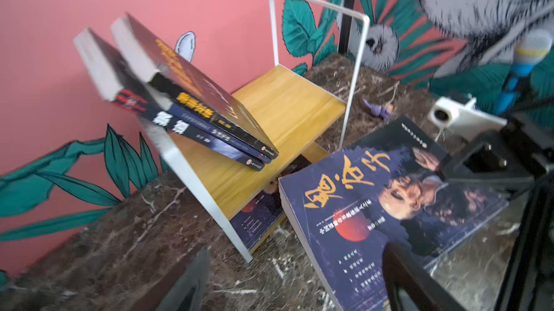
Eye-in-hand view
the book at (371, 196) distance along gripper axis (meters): 0.12
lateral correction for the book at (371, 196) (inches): 4 to the right
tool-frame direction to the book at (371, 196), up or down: down
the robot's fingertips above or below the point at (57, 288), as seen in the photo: above
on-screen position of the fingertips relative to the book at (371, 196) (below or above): below
